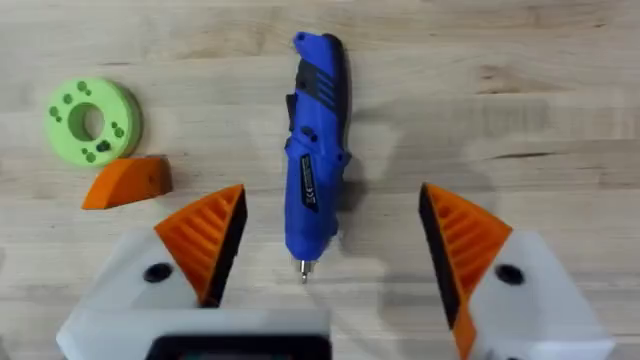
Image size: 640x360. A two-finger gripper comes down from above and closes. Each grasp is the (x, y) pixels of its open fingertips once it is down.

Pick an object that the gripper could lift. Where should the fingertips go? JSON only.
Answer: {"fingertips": [[110, 153], [133, 214]]}

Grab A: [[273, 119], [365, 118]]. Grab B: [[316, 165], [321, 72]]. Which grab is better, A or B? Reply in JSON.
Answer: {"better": "A", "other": "too_narrow"}

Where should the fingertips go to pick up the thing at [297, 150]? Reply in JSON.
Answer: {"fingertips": [[277, 147], [361, 147]]}

